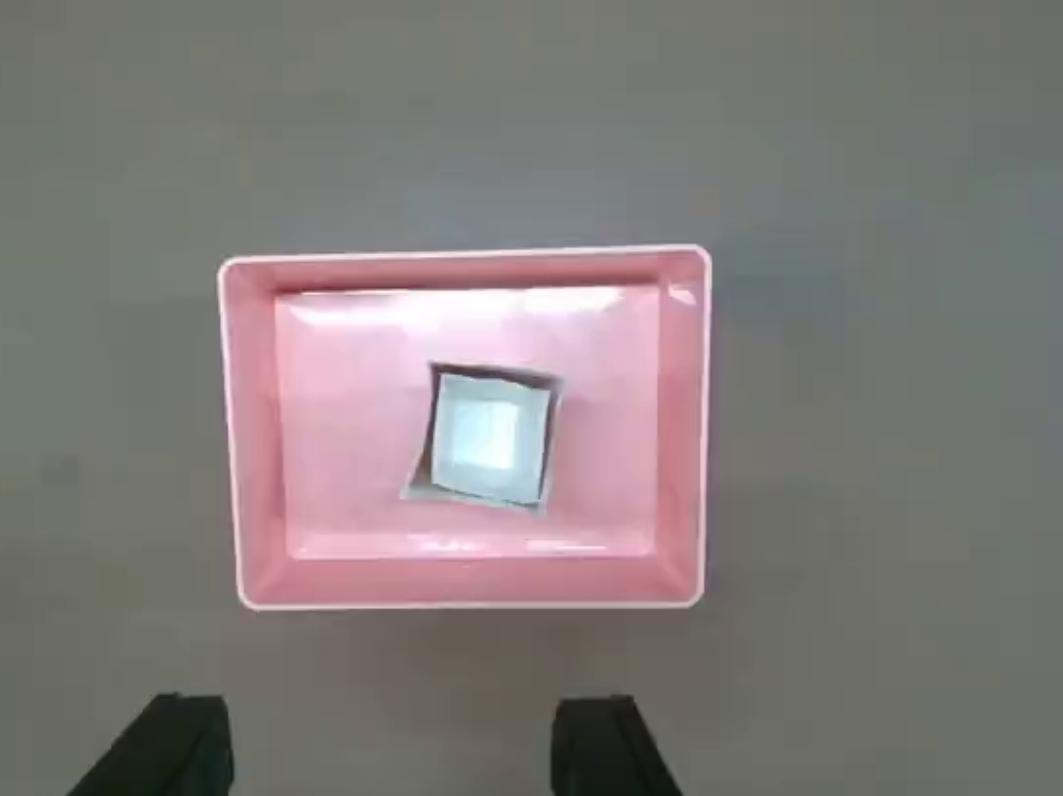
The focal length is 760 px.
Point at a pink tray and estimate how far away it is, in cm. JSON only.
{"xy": [332, 340], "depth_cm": 59.7}
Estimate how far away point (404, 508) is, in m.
0.614
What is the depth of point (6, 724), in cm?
66.2
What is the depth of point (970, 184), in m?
0.557
